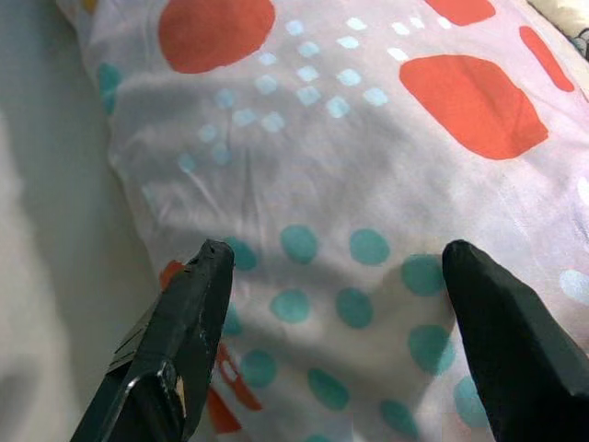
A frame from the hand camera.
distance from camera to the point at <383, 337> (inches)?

4.3 inches

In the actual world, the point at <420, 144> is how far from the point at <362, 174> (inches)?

0.9 inches

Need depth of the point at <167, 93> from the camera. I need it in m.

0.153 meters

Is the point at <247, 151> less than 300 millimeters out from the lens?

yes

